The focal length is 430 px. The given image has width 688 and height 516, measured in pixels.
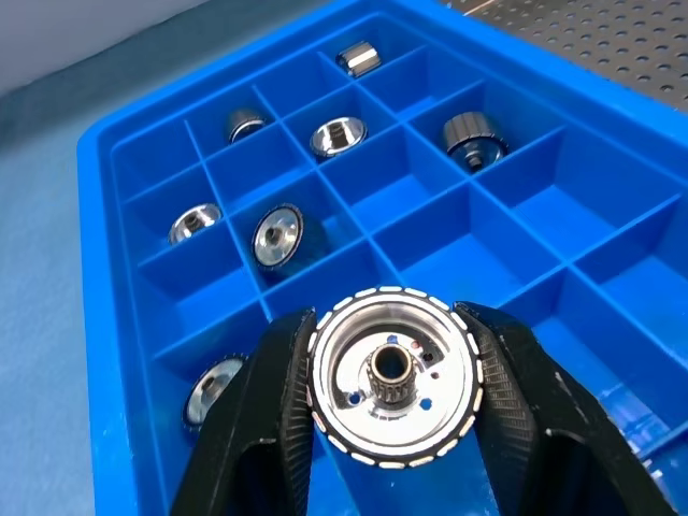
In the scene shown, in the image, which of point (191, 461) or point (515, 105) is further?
point (515, 105)

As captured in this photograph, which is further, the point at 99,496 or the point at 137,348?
the point at 137,348

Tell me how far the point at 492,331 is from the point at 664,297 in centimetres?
13.0

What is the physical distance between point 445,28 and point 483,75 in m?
0.040

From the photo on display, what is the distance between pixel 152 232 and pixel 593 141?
0.765 feet

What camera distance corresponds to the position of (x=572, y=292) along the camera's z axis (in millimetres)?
158

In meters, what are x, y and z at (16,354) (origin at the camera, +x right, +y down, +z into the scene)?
(-0.198, 0.055, 0.252)

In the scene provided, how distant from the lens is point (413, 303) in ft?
0.308

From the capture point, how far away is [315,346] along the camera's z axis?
0.093 metres

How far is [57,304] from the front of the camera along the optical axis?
269 mm

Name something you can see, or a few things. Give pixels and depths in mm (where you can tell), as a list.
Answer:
- blue tray (601, 204)
- roller (391, 374): 89 mm

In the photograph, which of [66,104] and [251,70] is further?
[66,104]

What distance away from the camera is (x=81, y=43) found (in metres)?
0.494

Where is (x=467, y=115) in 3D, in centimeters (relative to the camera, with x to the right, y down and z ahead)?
(6.4, -7.7, 21.8)

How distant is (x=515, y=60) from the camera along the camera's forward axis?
19.6 cm

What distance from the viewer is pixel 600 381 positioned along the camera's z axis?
6.23 inches

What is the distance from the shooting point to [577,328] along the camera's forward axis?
0.165 meters

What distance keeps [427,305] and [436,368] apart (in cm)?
1.3
